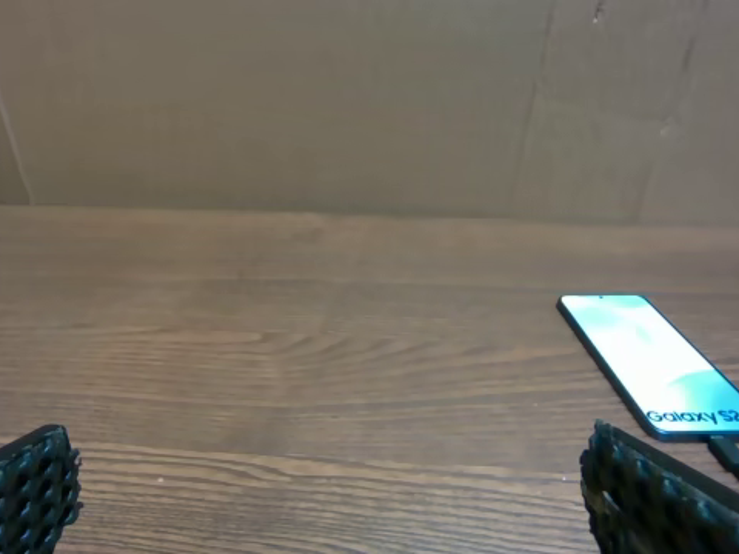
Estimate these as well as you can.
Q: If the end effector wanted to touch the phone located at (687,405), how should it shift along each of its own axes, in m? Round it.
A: Right 0.24 m, down 0.14 m, forward 0.18 m
